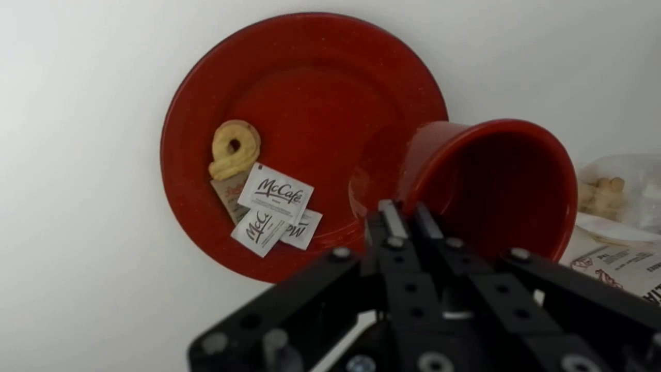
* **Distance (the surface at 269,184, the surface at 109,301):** 206 mm
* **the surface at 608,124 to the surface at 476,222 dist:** 256 mm
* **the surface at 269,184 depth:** 347 mm
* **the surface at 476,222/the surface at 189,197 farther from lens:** the surface at 189,197
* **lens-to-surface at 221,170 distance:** 327 mm
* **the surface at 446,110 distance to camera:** 344 mm
